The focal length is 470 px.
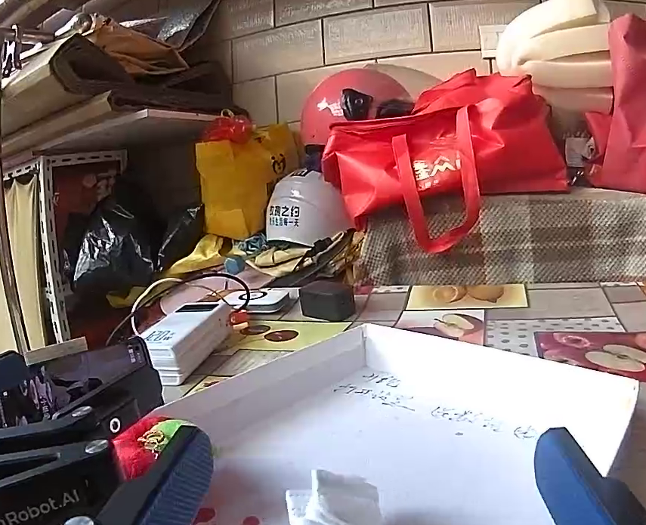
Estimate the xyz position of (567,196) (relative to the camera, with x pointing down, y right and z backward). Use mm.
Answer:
(-118, 404, -701)

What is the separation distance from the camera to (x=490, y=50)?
97.3 centimetres

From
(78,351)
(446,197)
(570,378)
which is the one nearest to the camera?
(570,378)

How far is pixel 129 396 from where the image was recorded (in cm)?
33.6

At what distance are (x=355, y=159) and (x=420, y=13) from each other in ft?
1.697

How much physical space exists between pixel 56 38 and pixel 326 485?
105.5 centimetres

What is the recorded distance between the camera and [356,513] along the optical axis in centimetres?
19.7

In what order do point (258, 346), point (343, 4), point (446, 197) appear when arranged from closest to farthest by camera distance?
point (258, 346) → point (446, 197) → point (343, 4)

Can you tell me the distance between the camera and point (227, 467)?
0.928 ft

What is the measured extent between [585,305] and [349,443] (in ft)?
1.228

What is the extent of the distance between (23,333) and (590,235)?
3.580 ft

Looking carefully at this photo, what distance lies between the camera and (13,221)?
1026mm

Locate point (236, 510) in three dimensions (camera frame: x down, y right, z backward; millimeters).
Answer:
(141, -53, -239)

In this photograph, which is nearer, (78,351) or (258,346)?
(78,351)

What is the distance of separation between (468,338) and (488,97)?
45.6 cm

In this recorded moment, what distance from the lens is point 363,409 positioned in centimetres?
34.5

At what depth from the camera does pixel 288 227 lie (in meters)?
0.963

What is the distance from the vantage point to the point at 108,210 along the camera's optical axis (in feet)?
3.530

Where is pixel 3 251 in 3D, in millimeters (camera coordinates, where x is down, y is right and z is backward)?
(-39, -659, -795)

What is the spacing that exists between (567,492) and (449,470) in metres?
0.192

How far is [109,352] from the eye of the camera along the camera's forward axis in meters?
0.352
